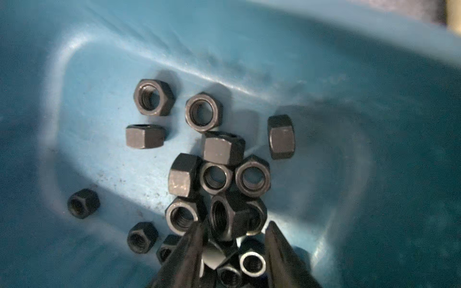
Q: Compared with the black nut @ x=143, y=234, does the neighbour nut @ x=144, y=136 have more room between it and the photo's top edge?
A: no
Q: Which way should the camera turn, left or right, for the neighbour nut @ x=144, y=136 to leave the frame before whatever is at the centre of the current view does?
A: right
